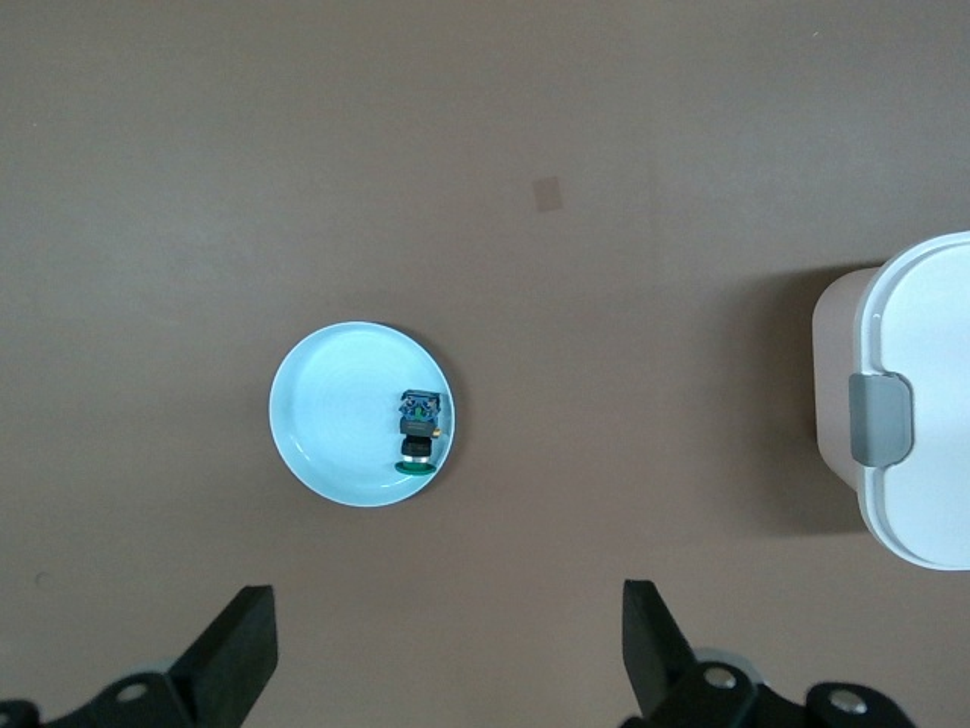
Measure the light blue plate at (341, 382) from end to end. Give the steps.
Real span ≈ 18.2 cm
Endpoints: (270, 414), (453, 414)
Span in the image = 453 - 270 = 183 px
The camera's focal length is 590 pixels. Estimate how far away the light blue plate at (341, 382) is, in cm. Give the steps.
Distance = focal length * real span / span in the image = 590 * 18.2 / 183 = 58.7 cm
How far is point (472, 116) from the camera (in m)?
0.541
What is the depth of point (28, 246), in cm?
59.7
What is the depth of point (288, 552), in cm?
62.2
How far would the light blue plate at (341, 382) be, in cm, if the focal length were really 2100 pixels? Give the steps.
Distance = focal length * real span / span in the image = 2100 * 18.2 / 183 = 208.9 cm
